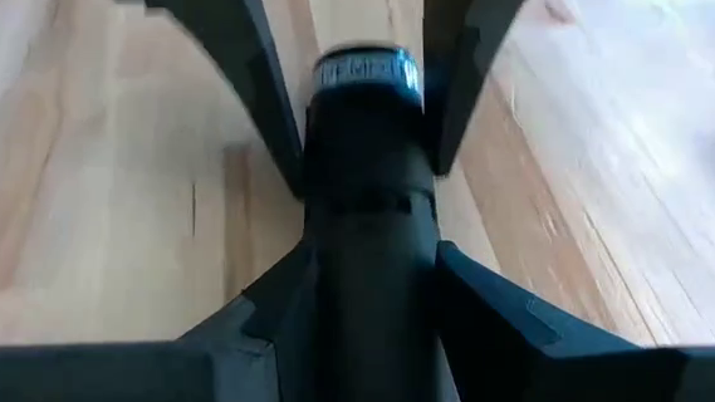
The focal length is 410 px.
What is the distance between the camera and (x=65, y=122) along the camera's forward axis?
0.144m

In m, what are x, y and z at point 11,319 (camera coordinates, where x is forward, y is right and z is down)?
(0.110, -0.097, 0.033)

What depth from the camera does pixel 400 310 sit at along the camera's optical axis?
9.8 cm

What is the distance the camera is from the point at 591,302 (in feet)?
0.402

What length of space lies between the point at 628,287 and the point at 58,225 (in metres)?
0.178

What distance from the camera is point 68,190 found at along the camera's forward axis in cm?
13.1

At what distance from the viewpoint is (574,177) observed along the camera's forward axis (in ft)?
0.478

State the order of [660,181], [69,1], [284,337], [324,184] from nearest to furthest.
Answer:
1. [284,337]
2. [324,184]
3. [660,181]
4. [69,1]

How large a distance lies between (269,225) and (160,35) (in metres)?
0.104

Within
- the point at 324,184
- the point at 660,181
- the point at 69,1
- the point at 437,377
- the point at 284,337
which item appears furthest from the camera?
the point at 69,1

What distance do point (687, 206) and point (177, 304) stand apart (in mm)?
169

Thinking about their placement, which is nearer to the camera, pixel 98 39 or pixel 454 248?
pixel 454 248

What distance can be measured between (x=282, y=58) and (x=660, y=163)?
150 millimetres

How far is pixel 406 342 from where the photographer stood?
0.094 metres

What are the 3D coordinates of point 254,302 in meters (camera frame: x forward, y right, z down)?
(0.072, -0.018, 0.018)

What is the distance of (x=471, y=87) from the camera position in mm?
121

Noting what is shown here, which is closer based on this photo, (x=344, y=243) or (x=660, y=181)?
(x=344, y=243)

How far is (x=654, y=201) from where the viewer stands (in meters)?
0.142

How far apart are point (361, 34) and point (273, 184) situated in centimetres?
8.3

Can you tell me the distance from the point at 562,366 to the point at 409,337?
46 millimetres

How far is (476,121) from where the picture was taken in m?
0.157

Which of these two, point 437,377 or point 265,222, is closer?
point 437,377

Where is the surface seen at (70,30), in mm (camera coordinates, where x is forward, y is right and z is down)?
(167, -123, -73)
